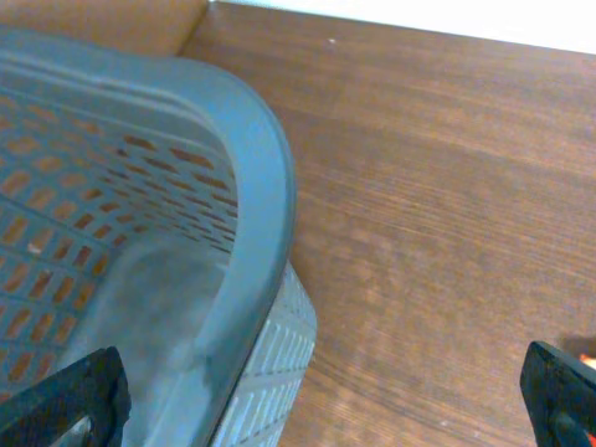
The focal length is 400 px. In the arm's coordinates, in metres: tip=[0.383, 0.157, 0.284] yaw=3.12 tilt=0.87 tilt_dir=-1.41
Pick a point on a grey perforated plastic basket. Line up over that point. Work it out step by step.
Grey perforated plastic basket: pixel (70, 123)
Spot straight below the gripper: (394, 384)
Offset right in the picture ≈ -0.163 m
Offset up in the picture ≈ 0.135 m
Picture right, in the arm's axes = (cos(yaw), sin(yaw)) = (cos(3.12), sin(3.12)) = (-1.000, 0.022)
Picture up, in the arm's axes = (-sin(yaw), cos(yaw)) = (-0.022, -1.000)
Move = offset right × picture right + offset up × picture up = -0.163 × (-1.000, 0.022) + 0.135 × (-0.022, -1.000) = (0.160, -0.139) m
Target = tip + move = (0.383, 0.157) + (0.160, -0.139) = (0.543, 0.018) m
Distance to move = √(0.160² + (-0.139)²) = 0.212 m
Lined up before the move (within 0.02 m)? 0.212 ≥ 0.02, so no
